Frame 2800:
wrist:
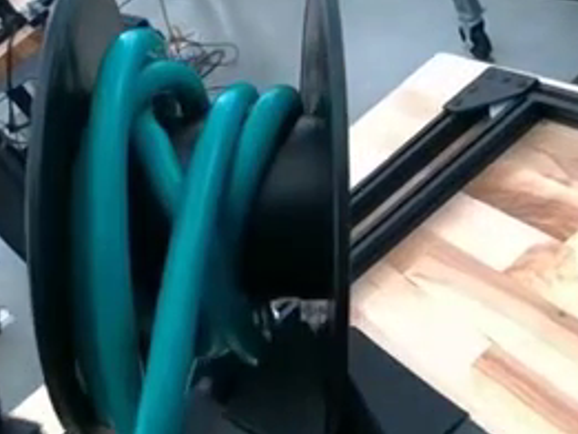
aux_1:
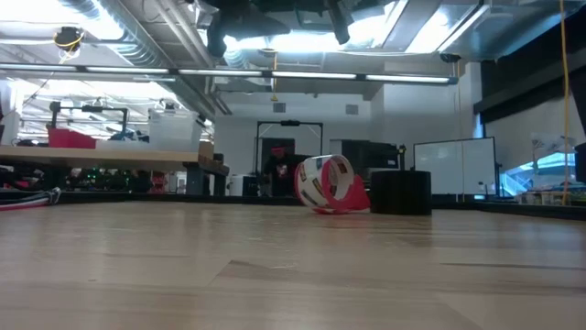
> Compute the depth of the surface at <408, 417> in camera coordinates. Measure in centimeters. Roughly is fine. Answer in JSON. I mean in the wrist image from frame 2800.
{"result_cm": 8}
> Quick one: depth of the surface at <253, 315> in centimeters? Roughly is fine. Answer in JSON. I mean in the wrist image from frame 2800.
{"result_cm": 11}
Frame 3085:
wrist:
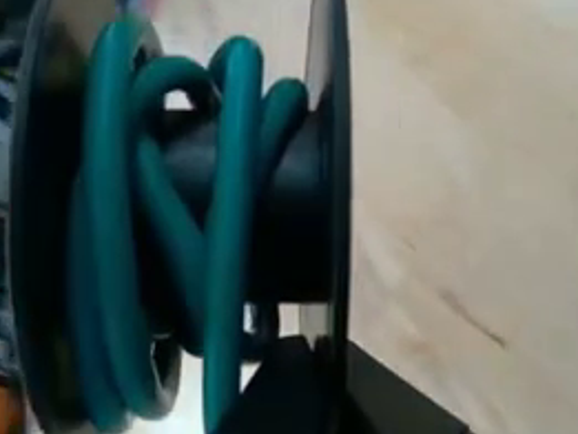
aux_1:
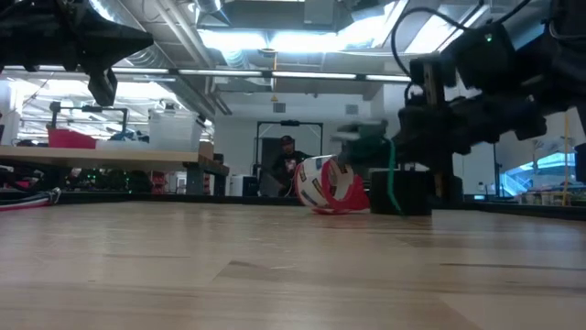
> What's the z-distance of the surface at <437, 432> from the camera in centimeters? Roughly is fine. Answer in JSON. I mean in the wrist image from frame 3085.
{"result_cm": 7}
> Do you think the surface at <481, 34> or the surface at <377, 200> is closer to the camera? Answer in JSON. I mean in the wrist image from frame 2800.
{"result": "surface at <377, 200>"}
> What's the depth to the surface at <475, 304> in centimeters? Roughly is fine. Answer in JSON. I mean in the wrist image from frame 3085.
{"result_cm": 19}
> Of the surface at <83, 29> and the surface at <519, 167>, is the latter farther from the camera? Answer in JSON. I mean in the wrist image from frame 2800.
{"result": true}
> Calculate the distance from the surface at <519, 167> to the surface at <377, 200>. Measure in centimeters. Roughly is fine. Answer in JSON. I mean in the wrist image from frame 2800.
{"result_cm": 12}
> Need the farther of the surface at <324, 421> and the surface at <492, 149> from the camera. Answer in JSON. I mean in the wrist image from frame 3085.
{"result": "surface at <492, 149>"}
